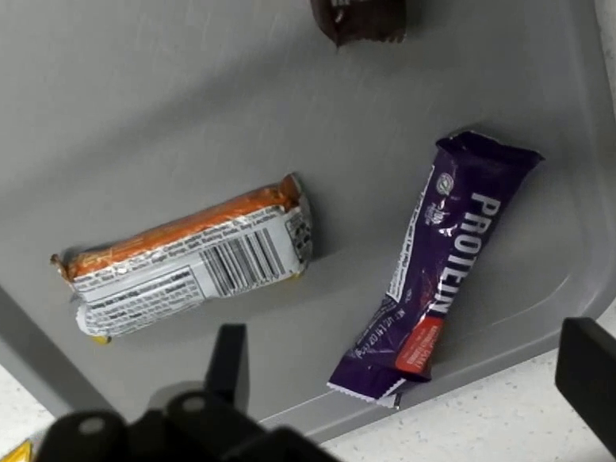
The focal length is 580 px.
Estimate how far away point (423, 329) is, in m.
0.272
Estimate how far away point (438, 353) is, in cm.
32.1
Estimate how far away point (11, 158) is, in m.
0.250
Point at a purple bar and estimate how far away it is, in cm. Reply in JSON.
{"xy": [440, 270], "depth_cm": 26.4}
